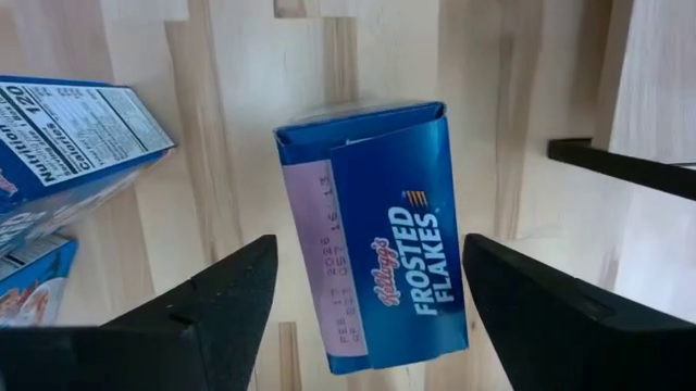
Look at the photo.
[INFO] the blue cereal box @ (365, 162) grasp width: 4cm
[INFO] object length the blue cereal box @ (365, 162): 7cm
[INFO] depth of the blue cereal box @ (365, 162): 8cm
